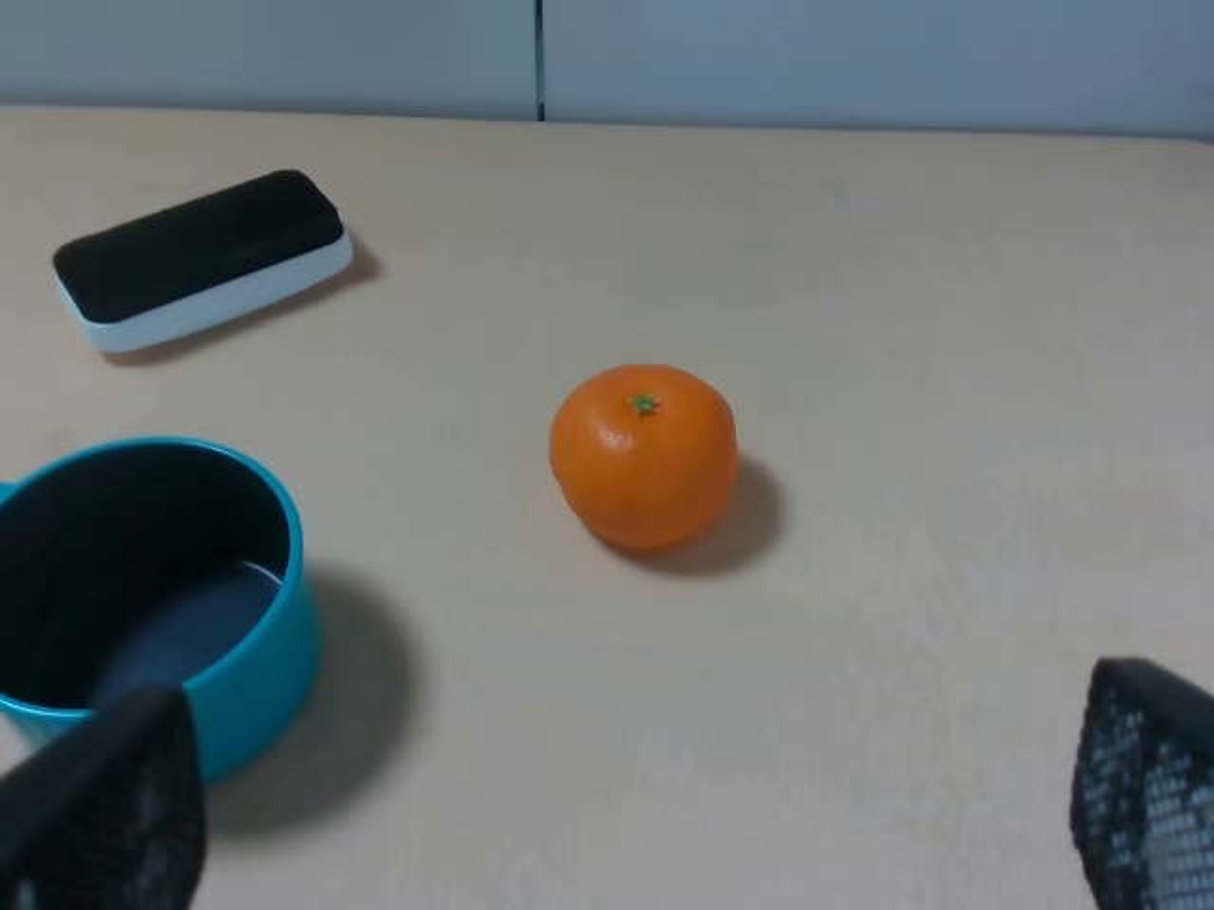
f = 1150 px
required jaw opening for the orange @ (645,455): 7.4 centimeters
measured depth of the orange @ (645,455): 43.3 centimeters
